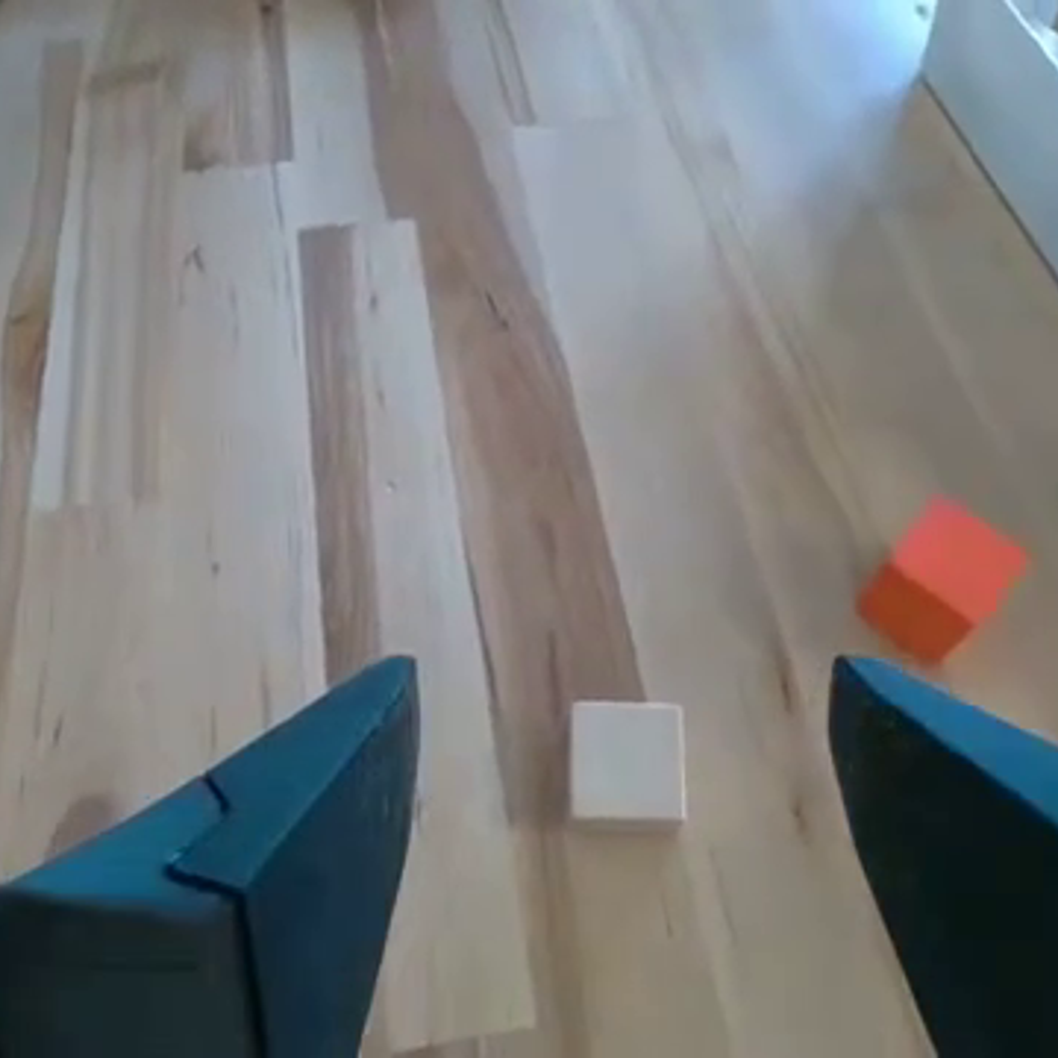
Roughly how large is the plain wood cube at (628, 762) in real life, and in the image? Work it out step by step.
Actual size ~ 3.1 cm
Edges: (628, 703), (628, 827)
Size in the image = 827 - 703 = 124 px
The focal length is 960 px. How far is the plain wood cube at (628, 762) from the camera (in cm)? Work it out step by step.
Depth = focal length * actual size / size in the image = 960 * 3.1 / 124 = 24.0 cm
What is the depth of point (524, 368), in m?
0.328
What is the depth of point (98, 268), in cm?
34.6
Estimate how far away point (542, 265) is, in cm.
35.4
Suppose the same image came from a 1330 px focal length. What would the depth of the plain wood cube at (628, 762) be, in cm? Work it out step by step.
Depth = focal length * actual size / size in the image = 1330 * 3.1 / 124 = 33.2 cm
